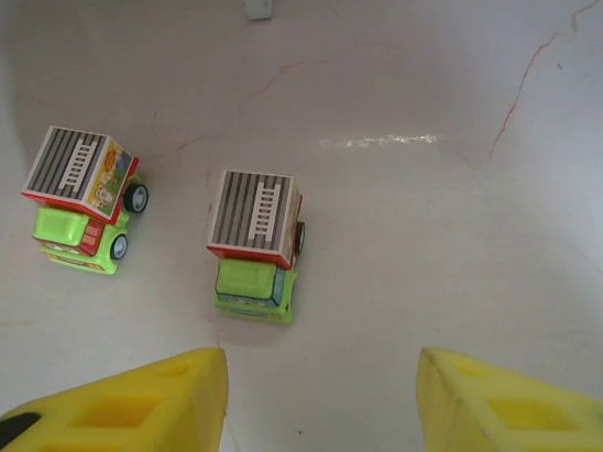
The front-to-back separation from the spot at pixel [479, 382] back to the spot at pixel [155, 120] is 5.2 inches.
From where the picture was taken, the spot at pixel [402, 246] is about 6.9 inches away.
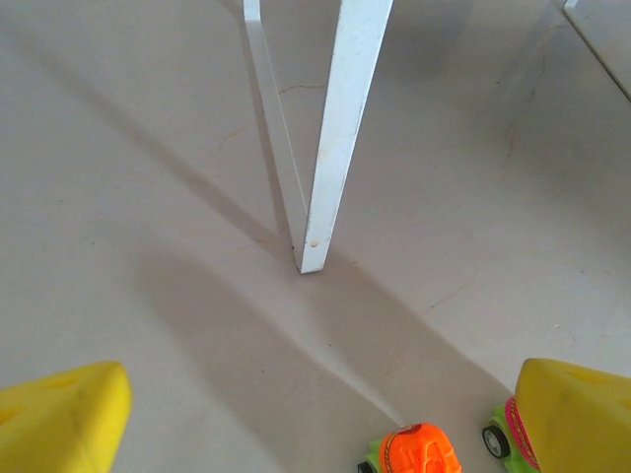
The front-to-back separation from the spot at pixel [32, 304] back to the spot at pixel [11, 95] is 2.1 inches.
From where the picture was taken, the spot at pixel [350, 338] is about 7.4 inches away.
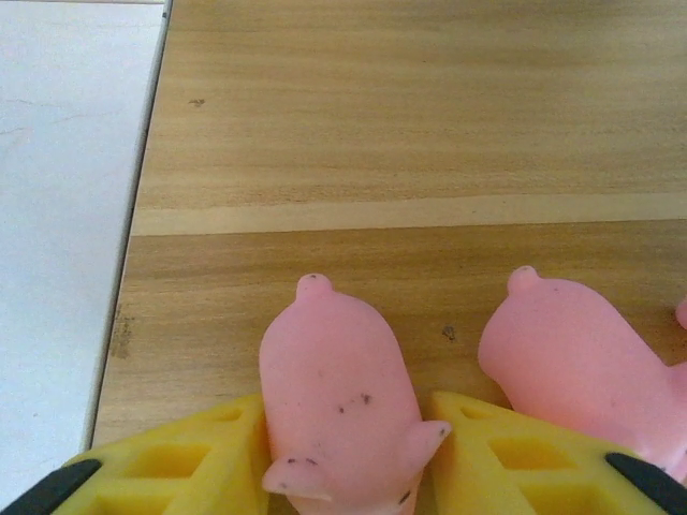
From where the picture was taken, the spot at pixel [569, 224] is about 4.8 inches away.
